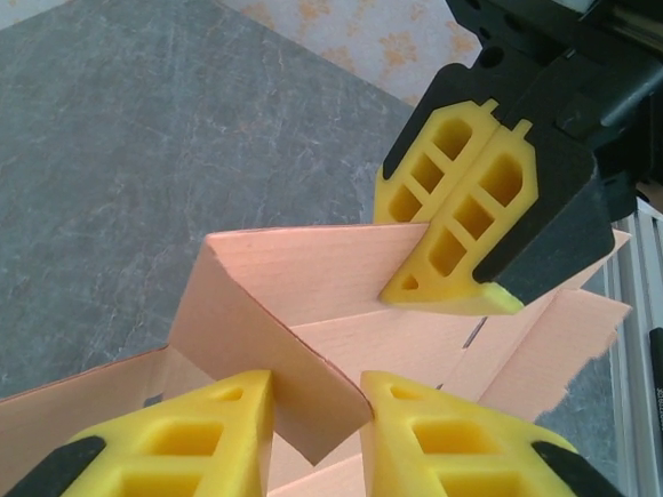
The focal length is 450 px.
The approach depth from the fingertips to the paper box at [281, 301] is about 2.3 centimeters.
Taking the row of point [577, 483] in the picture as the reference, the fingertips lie above it.
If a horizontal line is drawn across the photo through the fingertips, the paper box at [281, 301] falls above it.
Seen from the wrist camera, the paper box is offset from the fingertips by 0.9 centimeters left.
